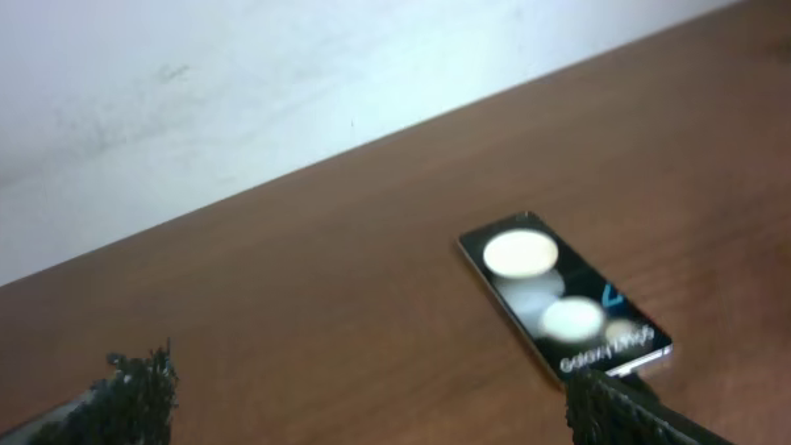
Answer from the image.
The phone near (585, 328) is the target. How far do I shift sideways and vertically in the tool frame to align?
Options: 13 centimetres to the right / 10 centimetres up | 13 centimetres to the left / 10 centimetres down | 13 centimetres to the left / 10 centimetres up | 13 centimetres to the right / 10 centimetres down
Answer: 13 centimetres to the right / 10 centimetres down
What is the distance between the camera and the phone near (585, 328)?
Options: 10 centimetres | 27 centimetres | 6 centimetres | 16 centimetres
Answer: 27 centimetres
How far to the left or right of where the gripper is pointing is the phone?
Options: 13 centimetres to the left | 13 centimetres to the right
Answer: 13 centimetres to the right
